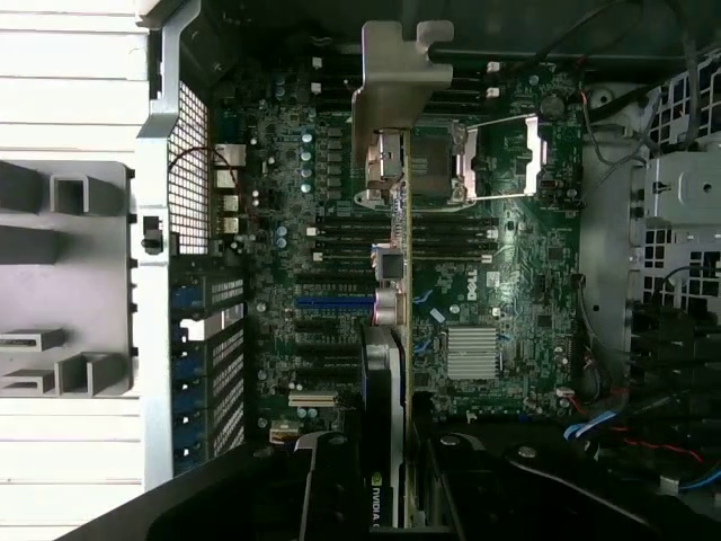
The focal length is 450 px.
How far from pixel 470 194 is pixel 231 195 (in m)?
0.195

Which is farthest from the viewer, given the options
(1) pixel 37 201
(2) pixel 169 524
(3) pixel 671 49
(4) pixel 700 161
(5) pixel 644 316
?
(1) pixel 37 201

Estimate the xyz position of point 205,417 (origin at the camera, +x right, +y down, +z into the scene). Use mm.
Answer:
(-95, 87, 273)

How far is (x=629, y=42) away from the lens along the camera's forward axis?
1.128 ft

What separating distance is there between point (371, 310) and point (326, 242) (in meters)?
0.069

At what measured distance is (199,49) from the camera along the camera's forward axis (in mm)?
273

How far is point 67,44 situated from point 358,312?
0.349 metres

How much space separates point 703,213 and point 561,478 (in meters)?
0.302

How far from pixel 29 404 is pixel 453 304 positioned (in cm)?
39.3

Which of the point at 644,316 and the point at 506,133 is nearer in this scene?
the point at 644,316

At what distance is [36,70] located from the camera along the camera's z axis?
1.270 ft

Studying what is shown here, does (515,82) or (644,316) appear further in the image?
(515,82)

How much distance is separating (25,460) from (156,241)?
32.7 cm

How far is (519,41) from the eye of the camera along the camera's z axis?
34.6 centimetres

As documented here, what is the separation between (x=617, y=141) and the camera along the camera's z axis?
0.392 meters

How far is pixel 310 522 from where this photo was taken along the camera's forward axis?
73 mm

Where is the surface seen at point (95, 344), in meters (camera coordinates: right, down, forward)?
(-0.236, 0.061, 0.393)

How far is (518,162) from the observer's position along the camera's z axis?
1.238 feet

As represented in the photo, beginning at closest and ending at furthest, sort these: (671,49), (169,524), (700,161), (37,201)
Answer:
(169,524) → (700,161) → (671,49) → (37,201)

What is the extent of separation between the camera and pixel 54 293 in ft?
1.279

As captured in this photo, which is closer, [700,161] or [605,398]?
[700,161]

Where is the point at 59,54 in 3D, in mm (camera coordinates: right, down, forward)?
(-265, -195, 387)

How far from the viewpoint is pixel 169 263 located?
0.229 metres
